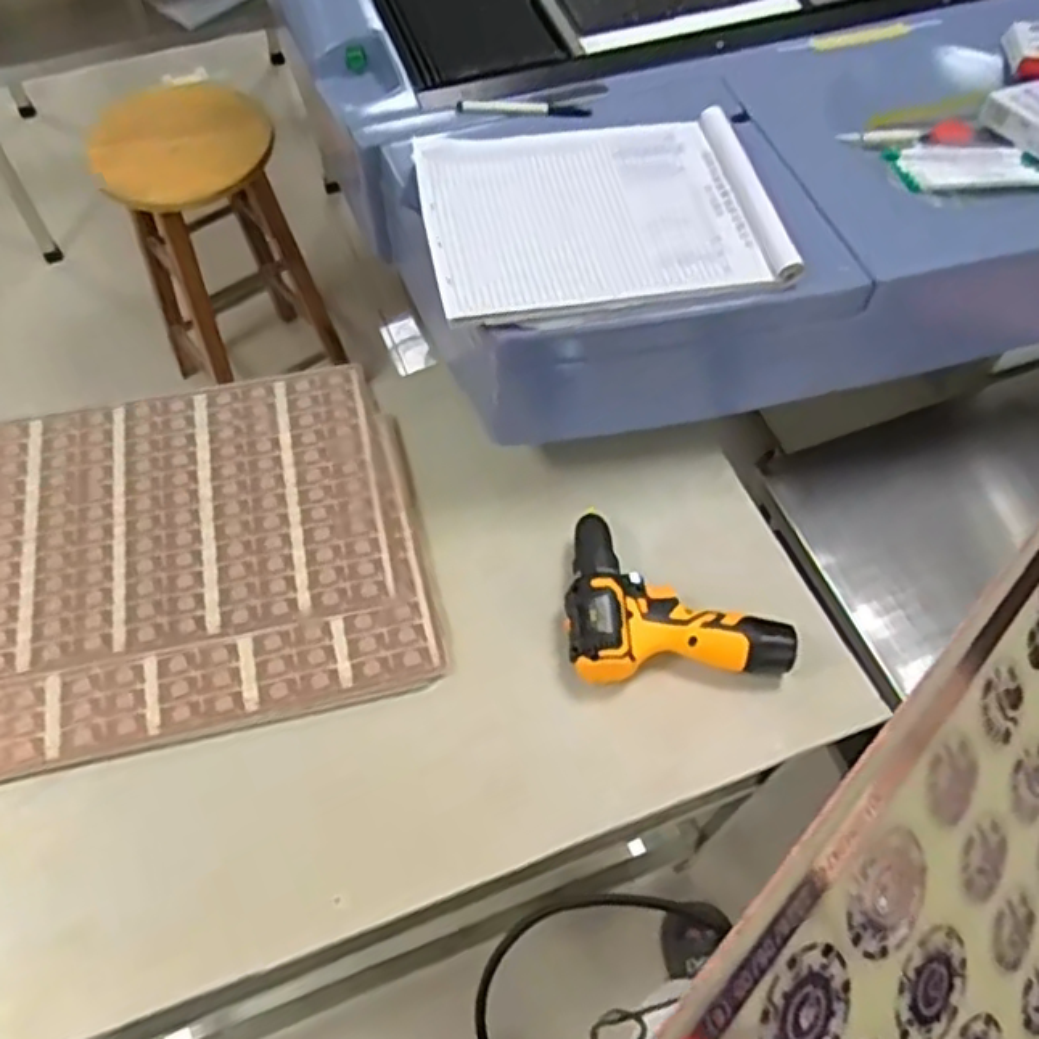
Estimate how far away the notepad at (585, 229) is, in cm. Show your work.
Endpoints: (427, 246), (771, 202)
True size ≈ 30.8 cm
Size in pixels = sqrt((771 - 427)^2 + (246 - 202)^2) = 347 px
Focal length ≈ 900 px
Distance = focal length * true size / size in pixels = 900 * 30.8 / 347 = 79.9 cm
